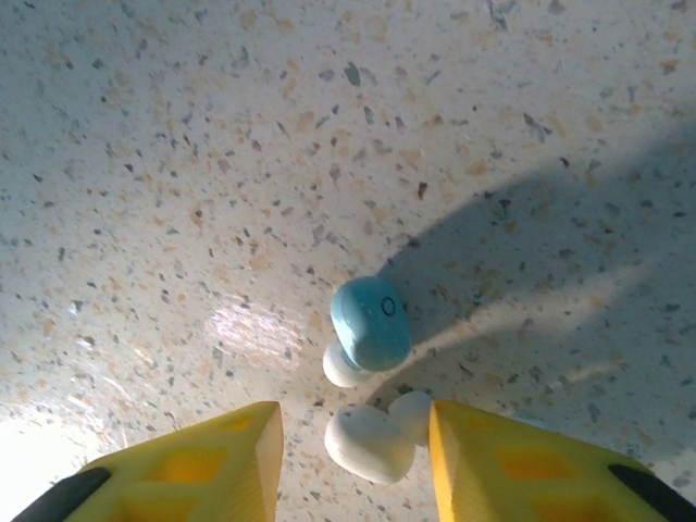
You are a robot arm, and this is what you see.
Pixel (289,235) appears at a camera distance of 0.104 metres.
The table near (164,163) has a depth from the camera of 0.109 metres.
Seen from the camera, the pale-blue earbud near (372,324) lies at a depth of 0.089 metres.
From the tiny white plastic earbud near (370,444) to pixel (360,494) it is 0.026 metres.
